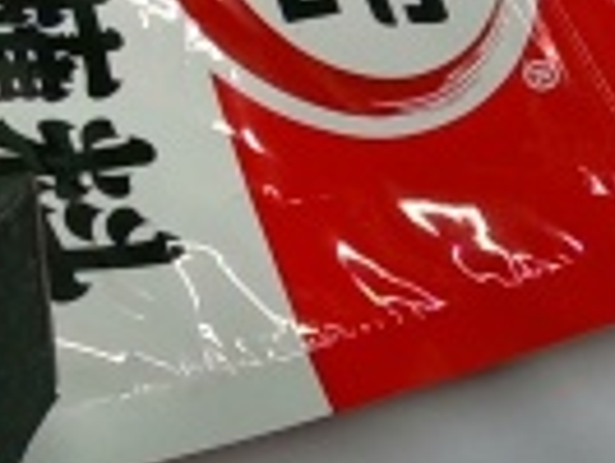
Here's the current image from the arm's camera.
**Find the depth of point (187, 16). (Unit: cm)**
14.6 cm

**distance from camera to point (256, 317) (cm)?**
12.9 cm

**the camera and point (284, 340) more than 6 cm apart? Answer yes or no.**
yes

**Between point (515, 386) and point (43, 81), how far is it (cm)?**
7.6 cm

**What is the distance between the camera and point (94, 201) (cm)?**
13.2 cm

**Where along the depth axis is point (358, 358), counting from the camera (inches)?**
5.0 in

